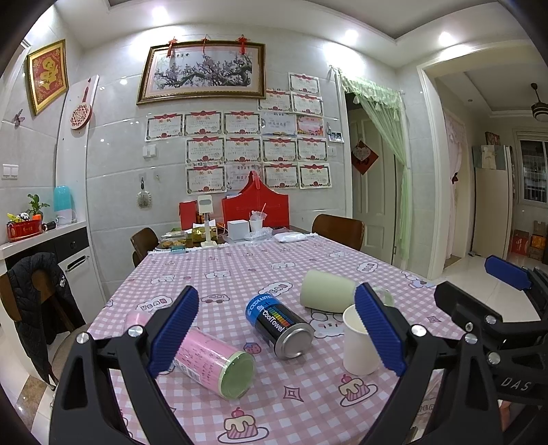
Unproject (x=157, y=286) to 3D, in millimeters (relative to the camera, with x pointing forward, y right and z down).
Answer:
(506, -328, 159)

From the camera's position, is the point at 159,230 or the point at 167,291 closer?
the point at 167,291

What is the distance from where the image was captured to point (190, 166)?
130.2 cm

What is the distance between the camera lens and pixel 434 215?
1745 mm

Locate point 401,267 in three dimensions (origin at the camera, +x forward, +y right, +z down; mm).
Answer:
(2148, 1478, 450)

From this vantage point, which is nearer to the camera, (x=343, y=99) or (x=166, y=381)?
(x=166, y=381)

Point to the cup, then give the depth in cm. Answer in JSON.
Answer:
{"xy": [356, 346], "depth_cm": 20.8}

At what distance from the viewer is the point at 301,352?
269 millimetres

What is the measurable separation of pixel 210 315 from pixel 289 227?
0.993 meters

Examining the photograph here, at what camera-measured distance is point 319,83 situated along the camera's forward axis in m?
1.484

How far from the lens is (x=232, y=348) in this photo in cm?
21.6

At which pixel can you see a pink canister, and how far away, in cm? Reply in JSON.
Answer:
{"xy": [212, 363], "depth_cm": 19.0}

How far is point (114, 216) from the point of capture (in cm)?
117.0

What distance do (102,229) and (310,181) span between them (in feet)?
5.357

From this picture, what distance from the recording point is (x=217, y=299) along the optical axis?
0.458 m

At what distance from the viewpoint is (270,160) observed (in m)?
1.467

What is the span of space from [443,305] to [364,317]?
6.0 centimetres

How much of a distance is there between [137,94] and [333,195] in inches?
69.32

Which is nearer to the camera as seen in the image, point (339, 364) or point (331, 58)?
point (339, 364)
